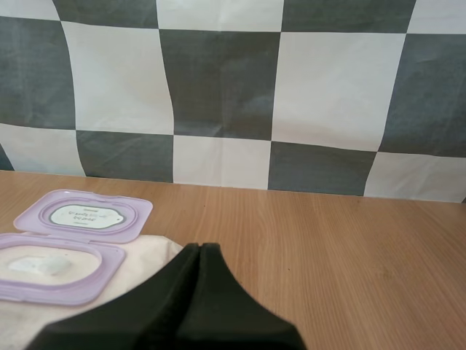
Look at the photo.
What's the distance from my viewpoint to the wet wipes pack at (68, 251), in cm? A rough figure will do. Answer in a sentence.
The wet wipes pack at (68, 251) appears at a camera distance of 22 centimeters.
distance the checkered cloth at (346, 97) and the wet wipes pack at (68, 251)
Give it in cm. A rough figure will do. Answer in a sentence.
The checkered cloth at (346, 97) and the wet wipes pack at (68, 251) sit about 37 centimeters from each other.
